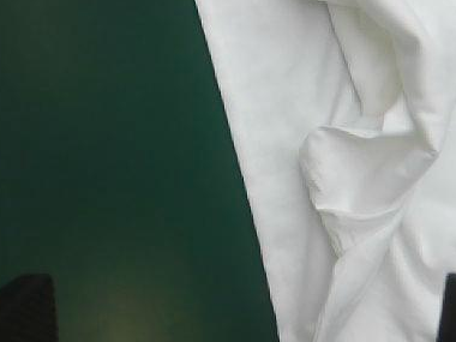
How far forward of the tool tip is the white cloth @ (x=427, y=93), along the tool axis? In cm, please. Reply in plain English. About 18.0 cm along the axis.
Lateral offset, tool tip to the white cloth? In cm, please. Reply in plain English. Approximately 8.8 cm right.
